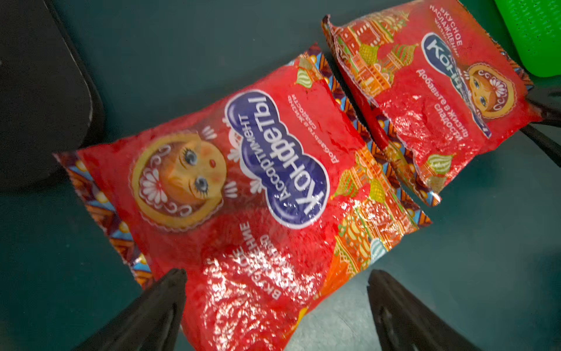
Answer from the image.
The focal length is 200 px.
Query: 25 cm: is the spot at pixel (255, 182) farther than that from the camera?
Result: No
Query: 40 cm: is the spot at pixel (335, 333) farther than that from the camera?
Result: No
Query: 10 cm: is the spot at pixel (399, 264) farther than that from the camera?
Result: Yes
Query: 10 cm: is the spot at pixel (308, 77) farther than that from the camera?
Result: Yes
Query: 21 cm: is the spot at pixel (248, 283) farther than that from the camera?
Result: No
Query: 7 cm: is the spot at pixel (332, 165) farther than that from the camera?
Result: Yes
